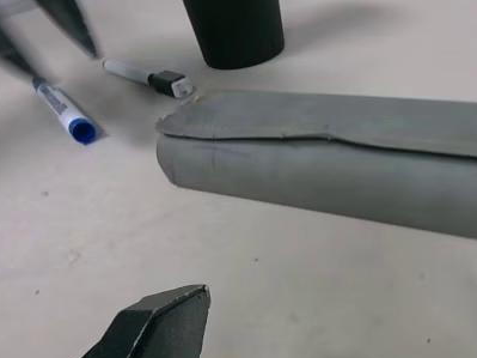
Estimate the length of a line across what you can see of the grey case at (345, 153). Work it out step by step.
True size ~ 4.6 cm
Edges: (340, 213), (350, 96)
Size in pixels = sqrt((350 - 340)**2 + (213 - 96)**2) = 117 px
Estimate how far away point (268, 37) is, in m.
0.31
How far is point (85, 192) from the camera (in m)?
0.23
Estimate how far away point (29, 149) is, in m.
0.28
